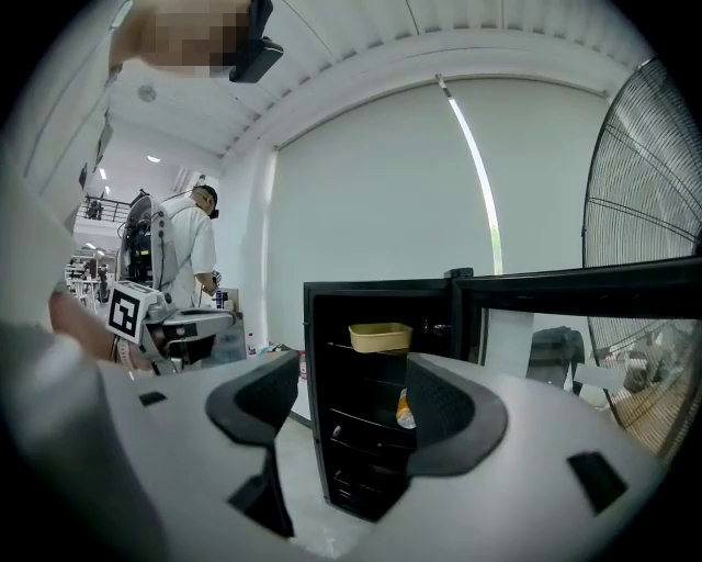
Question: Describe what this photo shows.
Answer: A gripper with black fingertips points toward an open black cabinet that looks like a small fridge, with a yellow container and an orange and white item in view. A large fan stands on the right, and a person in a white shirt is on the left near another device with a black and white square marker. The room is bright, with pale walls and a white ceiling.

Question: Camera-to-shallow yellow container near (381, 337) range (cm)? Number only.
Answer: 37.7

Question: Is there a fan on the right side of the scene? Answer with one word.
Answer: Yes

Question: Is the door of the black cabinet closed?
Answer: No, it's open.

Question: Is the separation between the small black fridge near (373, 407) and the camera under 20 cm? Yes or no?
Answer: no

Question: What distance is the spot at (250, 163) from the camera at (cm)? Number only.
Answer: 141.0

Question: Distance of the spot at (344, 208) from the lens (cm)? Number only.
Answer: 106.0

